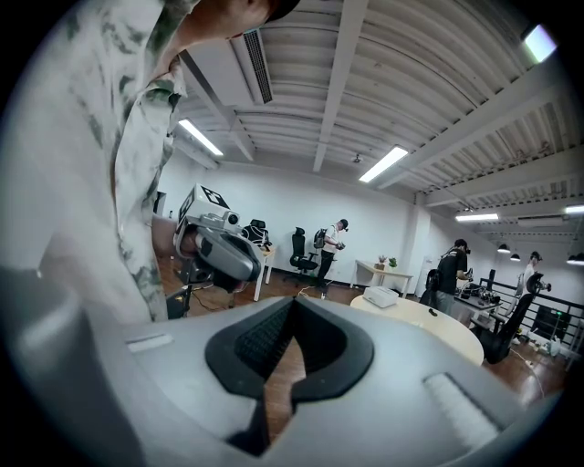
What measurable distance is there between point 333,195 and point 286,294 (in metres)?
2.495

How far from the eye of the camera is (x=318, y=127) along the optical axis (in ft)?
6.611

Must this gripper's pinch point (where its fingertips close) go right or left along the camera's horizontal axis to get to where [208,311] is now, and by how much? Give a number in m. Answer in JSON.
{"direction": "left", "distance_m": 1.013}

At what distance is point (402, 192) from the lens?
3.106 metres

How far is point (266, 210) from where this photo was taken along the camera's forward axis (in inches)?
133.75

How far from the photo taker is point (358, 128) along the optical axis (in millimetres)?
1780

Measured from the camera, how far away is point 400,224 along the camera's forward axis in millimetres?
3191

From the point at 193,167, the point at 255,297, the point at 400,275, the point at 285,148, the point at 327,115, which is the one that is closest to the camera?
the point at 327,115

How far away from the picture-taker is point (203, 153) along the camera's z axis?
2.832m

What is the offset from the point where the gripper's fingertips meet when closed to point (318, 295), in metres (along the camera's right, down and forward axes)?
(0.494, 1.224, 2.379)

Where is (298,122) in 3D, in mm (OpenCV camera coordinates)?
(87, -1842, 2005)

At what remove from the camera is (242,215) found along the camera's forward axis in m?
3.427

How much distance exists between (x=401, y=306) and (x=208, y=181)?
4725mm

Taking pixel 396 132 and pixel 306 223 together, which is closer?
pixel 396 132

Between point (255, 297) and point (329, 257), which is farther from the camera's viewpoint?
point (329, 257)

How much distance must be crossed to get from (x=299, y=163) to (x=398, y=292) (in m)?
4.357

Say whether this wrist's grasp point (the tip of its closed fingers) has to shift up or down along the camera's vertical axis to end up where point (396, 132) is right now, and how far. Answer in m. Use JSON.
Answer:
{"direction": "up", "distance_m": 1.559}

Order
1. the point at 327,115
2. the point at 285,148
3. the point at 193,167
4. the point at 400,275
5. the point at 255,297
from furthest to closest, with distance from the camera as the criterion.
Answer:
the point at 193,167
the point at 285,148
the point at 400,275
the point at 255,297
the point at 327,115

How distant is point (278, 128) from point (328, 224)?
7.841 ft

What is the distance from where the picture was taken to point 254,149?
10.219 ft

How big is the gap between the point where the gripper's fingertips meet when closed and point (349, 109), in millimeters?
2328

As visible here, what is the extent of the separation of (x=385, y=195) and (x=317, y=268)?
8.631 feet

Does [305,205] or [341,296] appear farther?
[305,205]

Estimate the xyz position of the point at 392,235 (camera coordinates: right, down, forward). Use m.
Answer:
(2.641, 0.153, 3.205)

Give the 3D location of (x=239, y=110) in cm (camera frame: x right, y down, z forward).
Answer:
(-93.6, -206.4, 184.1)

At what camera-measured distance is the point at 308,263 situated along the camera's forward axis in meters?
2.944

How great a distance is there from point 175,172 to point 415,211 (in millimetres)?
6542
